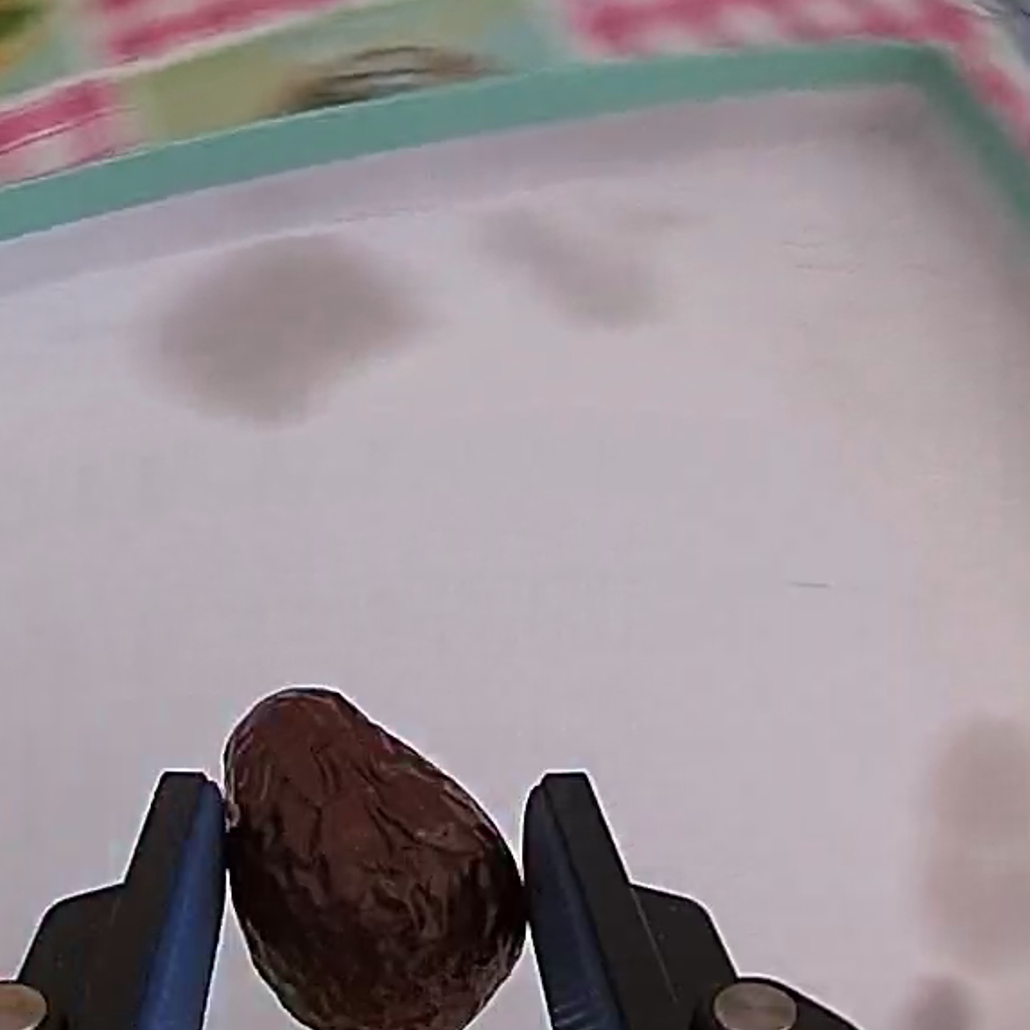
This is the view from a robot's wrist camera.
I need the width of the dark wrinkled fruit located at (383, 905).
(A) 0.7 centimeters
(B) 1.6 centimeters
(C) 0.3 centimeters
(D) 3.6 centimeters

D

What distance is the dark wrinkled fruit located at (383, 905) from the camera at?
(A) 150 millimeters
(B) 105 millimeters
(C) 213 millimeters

B

